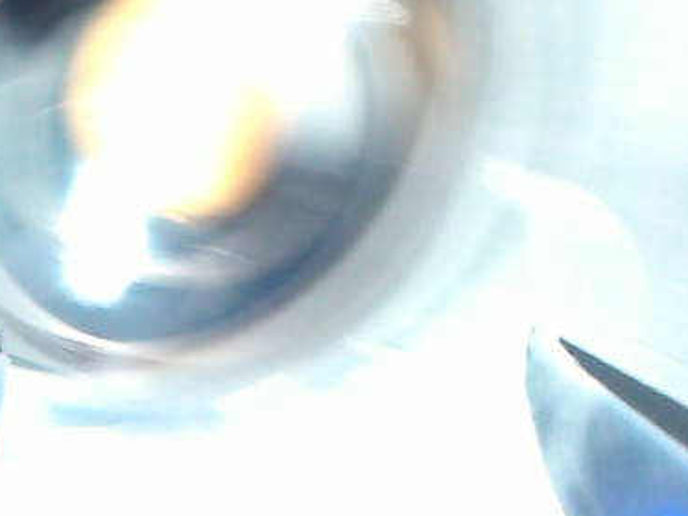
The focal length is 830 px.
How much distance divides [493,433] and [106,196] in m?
0.19

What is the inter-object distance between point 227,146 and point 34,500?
0.602ft

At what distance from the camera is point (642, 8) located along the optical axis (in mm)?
377

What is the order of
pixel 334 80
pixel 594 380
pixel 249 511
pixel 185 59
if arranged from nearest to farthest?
pixel 594 380 < pixel 185 59 < pixel 334 80 < pixel 249 511

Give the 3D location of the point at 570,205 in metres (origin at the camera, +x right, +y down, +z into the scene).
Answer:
(0.097, -0.023, 0.369)

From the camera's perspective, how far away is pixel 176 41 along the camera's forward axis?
0.27 meters

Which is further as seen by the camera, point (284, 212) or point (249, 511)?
point (249, 511)

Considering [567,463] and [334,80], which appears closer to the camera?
[567,463]

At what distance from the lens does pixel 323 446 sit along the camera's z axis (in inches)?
14.05

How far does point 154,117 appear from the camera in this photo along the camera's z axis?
26.9 centimetres

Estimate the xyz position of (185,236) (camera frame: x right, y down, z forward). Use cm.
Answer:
(-5.9, -0.8, 30.9)

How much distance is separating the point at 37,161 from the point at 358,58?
0.427 feet

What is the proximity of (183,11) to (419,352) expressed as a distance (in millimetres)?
175

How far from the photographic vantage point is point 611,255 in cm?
36.9

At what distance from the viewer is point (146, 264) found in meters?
0.31

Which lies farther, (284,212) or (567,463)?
(284,212)

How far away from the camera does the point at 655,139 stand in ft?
1.23

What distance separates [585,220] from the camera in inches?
14.53

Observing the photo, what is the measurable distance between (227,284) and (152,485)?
10.0 centimetres

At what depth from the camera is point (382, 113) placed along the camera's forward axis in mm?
328

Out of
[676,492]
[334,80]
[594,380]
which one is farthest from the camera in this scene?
[334,80]

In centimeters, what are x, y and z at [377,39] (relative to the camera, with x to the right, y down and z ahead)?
(1.3, -8.5, 31.9)
